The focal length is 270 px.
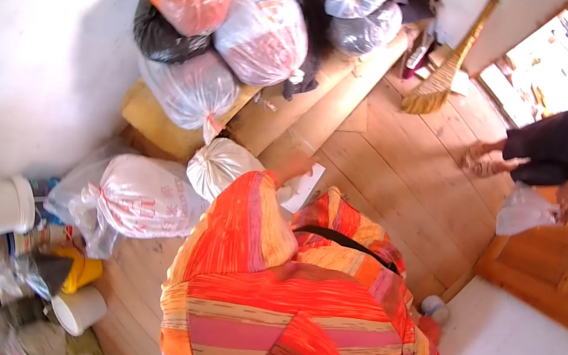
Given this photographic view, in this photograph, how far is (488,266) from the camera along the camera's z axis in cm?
110.0

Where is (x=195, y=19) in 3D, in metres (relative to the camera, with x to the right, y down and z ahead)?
(-0.246, -0.415, 0.589)

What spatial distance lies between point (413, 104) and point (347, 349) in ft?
4.514

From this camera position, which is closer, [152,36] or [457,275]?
[152,36]

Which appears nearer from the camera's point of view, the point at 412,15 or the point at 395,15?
the point at 395,15

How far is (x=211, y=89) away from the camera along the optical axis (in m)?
0.783

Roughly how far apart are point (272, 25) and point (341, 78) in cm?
49.2

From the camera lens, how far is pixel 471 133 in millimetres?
1217

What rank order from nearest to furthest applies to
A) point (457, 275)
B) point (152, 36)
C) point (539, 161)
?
point (152, 36), point (539, 161), point (457, 275)

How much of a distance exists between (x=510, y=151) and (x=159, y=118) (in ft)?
5.194

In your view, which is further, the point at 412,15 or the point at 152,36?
the point at 412,15

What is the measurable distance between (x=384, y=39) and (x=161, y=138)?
0.996 m

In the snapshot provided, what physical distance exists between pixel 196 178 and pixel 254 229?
80.9cm

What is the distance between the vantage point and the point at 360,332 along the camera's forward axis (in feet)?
0.589

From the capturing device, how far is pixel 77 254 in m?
1.400

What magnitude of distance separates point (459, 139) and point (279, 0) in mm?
1182

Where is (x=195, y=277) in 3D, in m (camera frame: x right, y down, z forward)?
(-0.054, 0.061, 0.146)

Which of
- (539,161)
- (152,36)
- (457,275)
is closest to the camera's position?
(152,36)

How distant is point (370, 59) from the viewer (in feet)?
3.593

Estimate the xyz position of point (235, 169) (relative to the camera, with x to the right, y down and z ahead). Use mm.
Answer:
(-182, -28, 977)

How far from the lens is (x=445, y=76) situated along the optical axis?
106.7 centimetres

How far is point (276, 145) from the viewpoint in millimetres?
1180

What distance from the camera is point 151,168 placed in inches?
41.10
